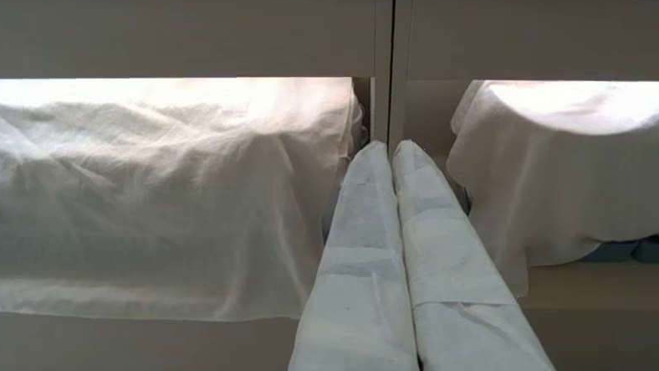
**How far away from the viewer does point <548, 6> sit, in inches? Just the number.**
18.6

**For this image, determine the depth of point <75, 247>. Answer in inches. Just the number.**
33.0

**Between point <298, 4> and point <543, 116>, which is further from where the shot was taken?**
point <543, 116>

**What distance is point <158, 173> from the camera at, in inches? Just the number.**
30.8

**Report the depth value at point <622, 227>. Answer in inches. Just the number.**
30.9

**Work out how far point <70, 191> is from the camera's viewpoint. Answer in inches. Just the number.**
31.7

